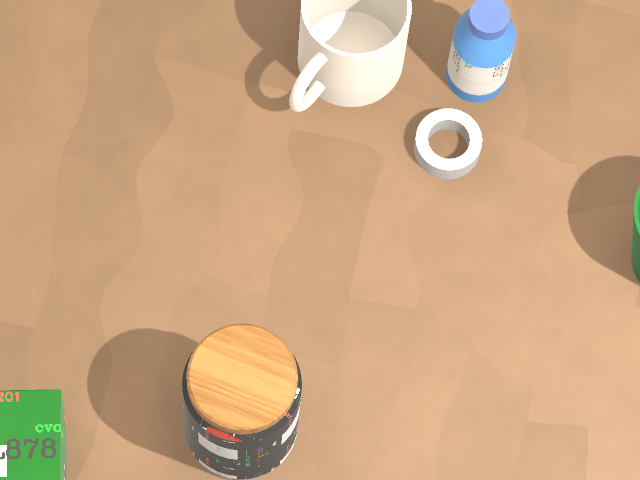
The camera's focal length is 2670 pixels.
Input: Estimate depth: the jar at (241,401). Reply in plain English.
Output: About 185cm from the camera.
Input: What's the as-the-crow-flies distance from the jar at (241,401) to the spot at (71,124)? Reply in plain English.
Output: Approximately 32cm.
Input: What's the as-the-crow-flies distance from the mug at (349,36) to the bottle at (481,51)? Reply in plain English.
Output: I get 13cm.
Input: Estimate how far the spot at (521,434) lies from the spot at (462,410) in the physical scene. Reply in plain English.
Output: Around 5cm.
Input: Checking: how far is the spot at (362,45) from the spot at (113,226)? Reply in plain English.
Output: ~24cm
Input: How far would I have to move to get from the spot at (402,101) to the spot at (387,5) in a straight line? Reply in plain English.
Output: It's about 8cm.
